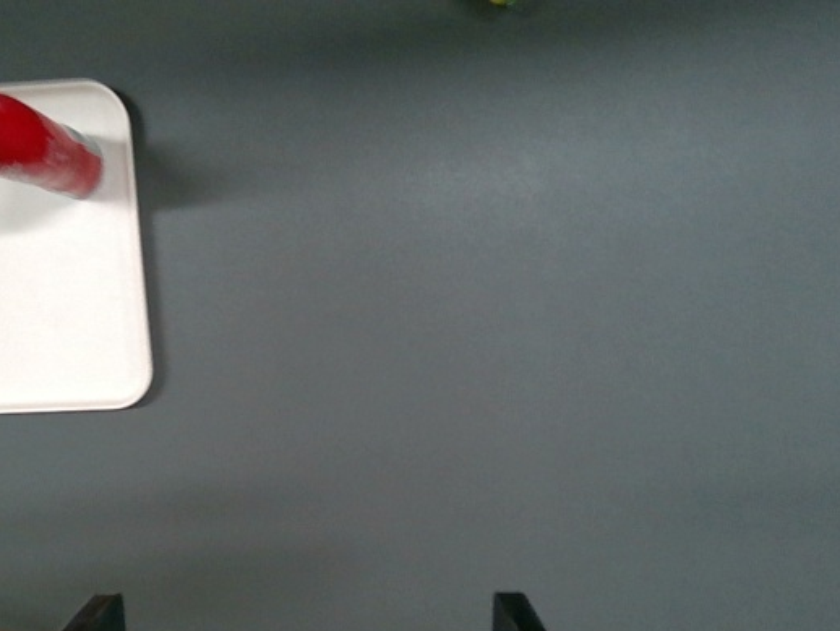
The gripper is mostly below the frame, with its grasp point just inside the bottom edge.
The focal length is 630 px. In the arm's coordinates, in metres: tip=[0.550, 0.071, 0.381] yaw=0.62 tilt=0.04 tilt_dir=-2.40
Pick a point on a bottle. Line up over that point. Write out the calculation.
Bottle: at (0, 133)
Going straight down, the gripper lands at: (350, 391)
Error right in the image ≈ -0.198 m
Error up in the image ≈ 0.180 m
Image right, in the arm's axes = (cos(yaw), sin(yaw)) = (cos(0.62), sin(0.62)) = (0.814, 0.581)
Image up, in the arm's axes = (-sin(yaw), cos(yaw)) = (-0.581, 0.814)
Move = error right × image right + error up × image up = -0.198 × (0.814, 0.581) + 0.180 × (-0.581, 0.814) = (-0.266, 0.031) m
New position = tip + move = (0.550, 0.071) + (-0.266, 0.031) = (0.284, 0.102) m
Distance to move = √((-0.266)² + 0.031²) = 0.268 m
Lined up before moving (within 0.02 m)? 0.268 ≥ 0.02, so no
